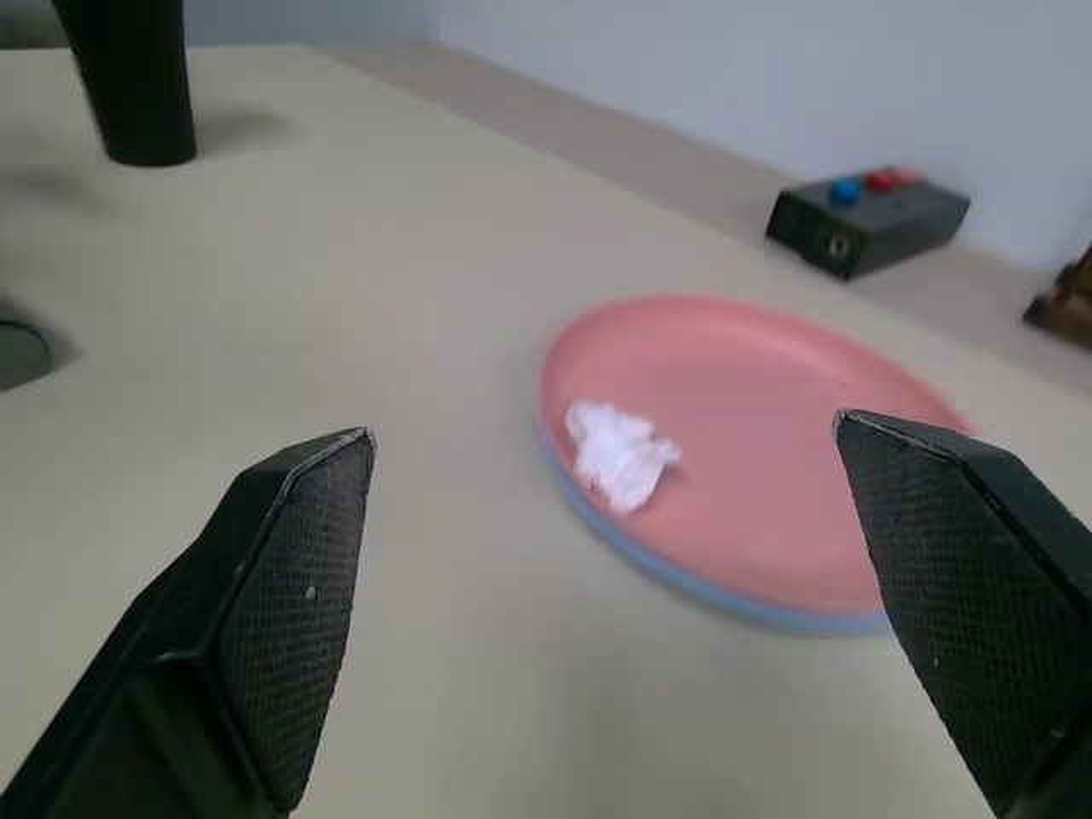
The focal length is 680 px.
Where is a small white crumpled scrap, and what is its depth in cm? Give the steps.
Position in the image: (615, 456)
Endpoints: (568, 409), (655, 487)
Size in pixels = √((655 - 568)² + (487 - 409)²) = 117 px
True size ≈ 5.2 cm
Distance = focal length × true size / size in pixels = 680 × 5.2 / 117 = 30.2 cm
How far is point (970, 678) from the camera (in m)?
0.071
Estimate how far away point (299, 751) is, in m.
0.071
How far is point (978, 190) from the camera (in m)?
0.559
